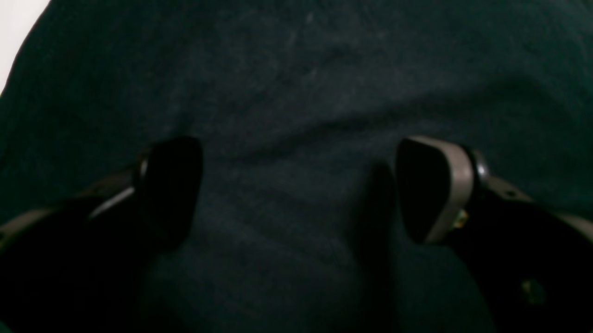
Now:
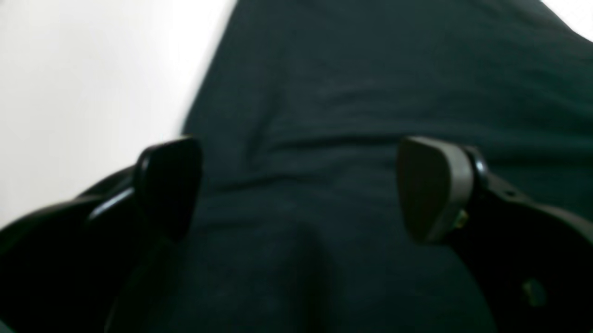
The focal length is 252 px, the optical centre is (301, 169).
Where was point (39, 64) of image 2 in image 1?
out of view
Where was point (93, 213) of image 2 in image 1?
on the gripper
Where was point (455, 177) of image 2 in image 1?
on the gripper
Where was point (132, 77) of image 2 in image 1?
out of view
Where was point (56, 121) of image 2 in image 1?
out of view
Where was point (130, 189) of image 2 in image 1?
on the gripper
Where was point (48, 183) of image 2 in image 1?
out of view
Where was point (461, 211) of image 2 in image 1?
on the gripper
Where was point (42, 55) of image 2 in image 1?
out of view
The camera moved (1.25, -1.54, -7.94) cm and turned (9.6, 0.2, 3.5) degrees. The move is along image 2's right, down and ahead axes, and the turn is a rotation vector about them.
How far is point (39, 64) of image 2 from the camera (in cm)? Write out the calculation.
Same point in image 1: out of view, so can't triangulate
Estimated depth ≈ 17.2 cm
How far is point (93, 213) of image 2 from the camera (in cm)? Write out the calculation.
Same point in image 1: it moves with the camera, so can't triangulate
Estimated depth ≈ 5.7 cm
